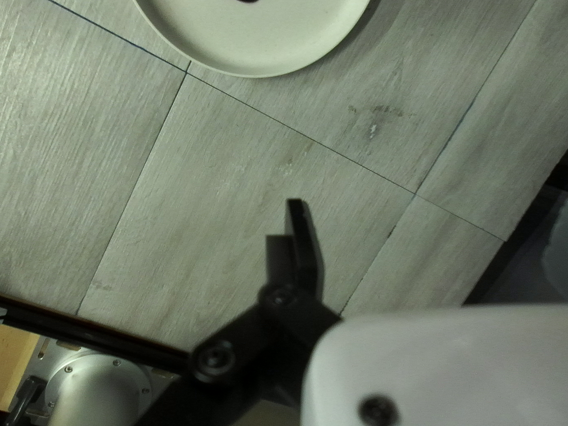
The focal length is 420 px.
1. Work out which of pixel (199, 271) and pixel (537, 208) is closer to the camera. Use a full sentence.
Looking at pixel (199, 271) and pixel (537, 208), what sits nearer the lens is pixel (199, 271).
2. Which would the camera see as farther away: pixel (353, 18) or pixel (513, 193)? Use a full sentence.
Comparing pixel (353, 18) with pixel (513, 193), the object at greater depth is pixel (513, 193).
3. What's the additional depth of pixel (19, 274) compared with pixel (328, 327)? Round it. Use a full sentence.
The depth of pixel (19, 274) minus the depth of pixel (328, 327) comes out to 36 cm.
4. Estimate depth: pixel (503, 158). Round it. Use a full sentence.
The distance from the camera to pixel (503, 158) is 55 cm.
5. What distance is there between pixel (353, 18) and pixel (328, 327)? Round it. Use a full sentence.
A string stretched from pixel (353, 18) to pixel (328, 327) would measure 40 cm.
